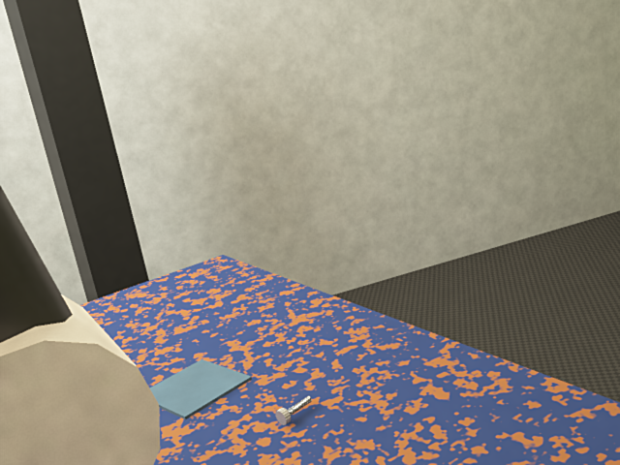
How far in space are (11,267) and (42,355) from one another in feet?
0.131

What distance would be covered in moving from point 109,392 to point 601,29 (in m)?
3.575

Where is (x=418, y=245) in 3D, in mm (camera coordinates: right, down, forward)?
(512, 61, 3310)

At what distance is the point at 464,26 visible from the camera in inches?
123.79

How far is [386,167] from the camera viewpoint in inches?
124.69

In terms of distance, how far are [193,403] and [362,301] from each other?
2534mm

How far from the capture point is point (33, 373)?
282 millimetres

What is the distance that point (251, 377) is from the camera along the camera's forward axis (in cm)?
60.3

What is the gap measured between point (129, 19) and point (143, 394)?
260.7 cm

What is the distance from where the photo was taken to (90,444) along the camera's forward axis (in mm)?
299

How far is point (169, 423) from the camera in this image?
556mm

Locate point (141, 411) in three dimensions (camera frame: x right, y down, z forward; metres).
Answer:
(-0.074, 0.078, 0.308)

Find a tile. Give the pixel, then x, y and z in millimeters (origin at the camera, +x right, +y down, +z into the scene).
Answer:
(197, 387), at (-96, 132, 599)

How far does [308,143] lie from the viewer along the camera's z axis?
302.4 centimetres

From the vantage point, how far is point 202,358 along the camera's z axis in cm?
65.9

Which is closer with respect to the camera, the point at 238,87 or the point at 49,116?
the point at 49,116

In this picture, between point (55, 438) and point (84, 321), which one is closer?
point (55, 438)

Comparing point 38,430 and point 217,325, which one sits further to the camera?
point 217,325
